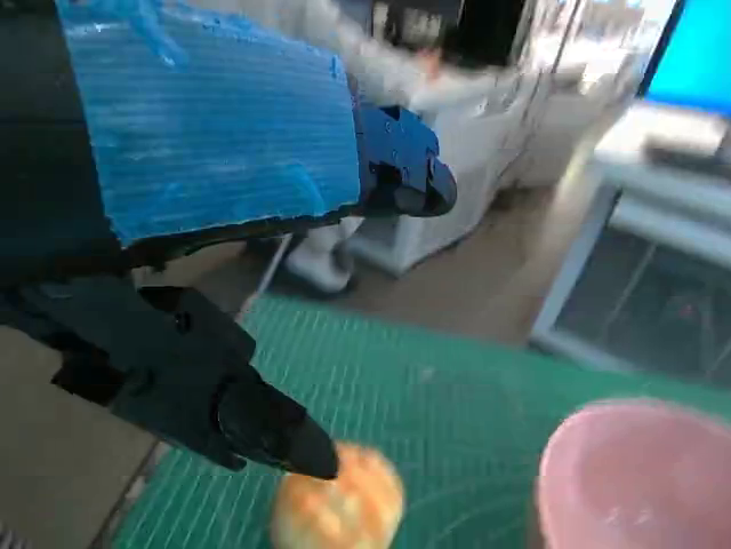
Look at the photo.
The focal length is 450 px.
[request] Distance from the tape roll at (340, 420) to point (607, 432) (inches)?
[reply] I can't answer that: there isn't a tape roll in the photo.
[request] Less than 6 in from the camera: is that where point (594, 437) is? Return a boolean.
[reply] false
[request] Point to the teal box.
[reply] I can't find the teal box in this picture.
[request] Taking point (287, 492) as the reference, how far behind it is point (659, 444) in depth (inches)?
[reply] Point (659, 444) sits 1.6 in further back.
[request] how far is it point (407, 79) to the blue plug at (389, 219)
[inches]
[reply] I can't see the blue plug here.
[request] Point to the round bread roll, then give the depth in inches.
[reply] (338, 504), 8.7 in
